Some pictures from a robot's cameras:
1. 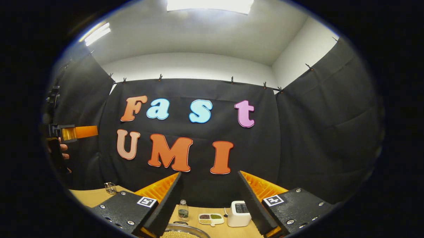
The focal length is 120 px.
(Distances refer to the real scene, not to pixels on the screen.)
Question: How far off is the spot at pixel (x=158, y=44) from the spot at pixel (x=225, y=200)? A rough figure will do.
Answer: 136 in.

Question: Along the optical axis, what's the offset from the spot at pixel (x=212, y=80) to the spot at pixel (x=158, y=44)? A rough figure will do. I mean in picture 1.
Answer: 31 in.

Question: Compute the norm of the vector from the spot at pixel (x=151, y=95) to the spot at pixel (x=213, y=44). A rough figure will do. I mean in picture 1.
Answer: 85 in.

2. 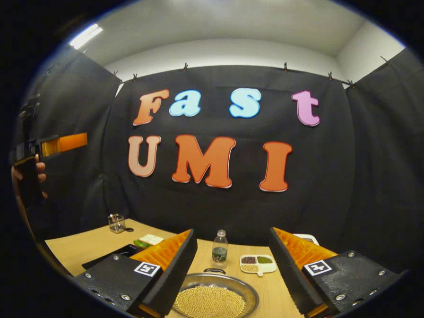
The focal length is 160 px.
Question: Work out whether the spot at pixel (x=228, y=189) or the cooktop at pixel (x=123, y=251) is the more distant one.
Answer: The spot at pixel (x=228, y=189).

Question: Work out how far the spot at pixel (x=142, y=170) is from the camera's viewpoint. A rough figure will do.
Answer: 36 in.

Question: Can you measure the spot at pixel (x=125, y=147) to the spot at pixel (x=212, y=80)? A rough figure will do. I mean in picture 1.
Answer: 45 in.

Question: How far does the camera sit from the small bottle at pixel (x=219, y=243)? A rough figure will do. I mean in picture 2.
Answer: 18 in.

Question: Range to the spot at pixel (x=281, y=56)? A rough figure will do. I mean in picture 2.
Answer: 41 in.

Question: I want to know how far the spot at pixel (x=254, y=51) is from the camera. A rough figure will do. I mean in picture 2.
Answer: 41 in.

